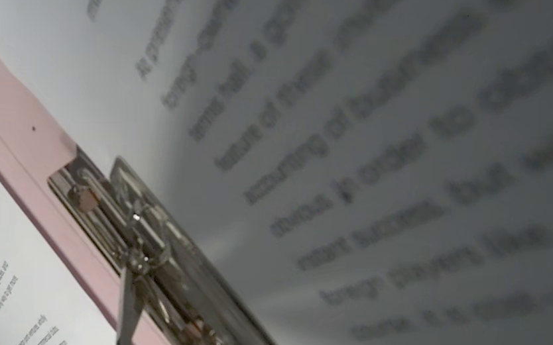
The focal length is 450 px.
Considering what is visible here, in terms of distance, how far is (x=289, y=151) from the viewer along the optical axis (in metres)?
0.071

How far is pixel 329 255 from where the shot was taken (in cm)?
7.7

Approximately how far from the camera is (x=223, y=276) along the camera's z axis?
9.6 centimetres

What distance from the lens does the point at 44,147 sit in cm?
11.7

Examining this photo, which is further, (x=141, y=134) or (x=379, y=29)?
(x=141, y=134)

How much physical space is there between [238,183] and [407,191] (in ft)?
0.090

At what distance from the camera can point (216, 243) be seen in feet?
0.303

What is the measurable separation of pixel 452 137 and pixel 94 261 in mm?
102

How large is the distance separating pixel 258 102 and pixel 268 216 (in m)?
0.019

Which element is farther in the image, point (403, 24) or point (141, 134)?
point (141, 134)

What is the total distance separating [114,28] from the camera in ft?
0.260

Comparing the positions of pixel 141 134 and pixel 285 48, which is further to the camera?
pixel 141 134

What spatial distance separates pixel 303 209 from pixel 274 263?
0.015 metres

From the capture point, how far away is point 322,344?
0.088 metres

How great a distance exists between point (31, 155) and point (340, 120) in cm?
10.0

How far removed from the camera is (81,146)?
107 mm

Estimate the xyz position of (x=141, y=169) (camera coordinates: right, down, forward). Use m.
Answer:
(-0.029, -0.001, 0.096)

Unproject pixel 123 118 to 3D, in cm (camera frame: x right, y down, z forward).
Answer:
(-3.1, -1.1, 9.0)

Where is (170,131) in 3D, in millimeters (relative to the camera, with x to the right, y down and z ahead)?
(-20, -7, 84)

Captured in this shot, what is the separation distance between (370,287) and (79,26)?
0.068 meters

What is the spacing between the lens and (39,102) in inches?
4.30
